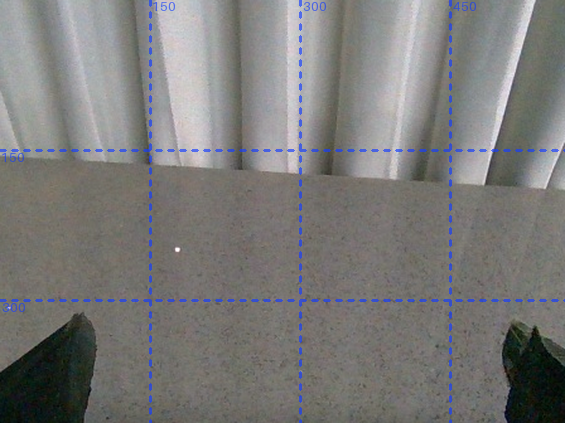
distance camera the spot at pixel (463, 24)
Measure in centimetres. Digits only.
61.6
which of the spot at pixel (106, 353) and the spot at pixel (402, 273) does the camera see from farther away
spot at pixel (402, 273)
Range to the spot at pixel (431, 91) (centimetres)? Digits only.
67.6
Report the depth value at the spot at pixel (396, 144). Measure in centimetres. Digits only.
70.4
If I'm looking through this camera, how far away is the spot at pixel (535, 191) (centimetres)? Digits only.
70.9
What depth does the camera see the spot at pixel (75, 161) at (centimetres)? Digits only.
75.7
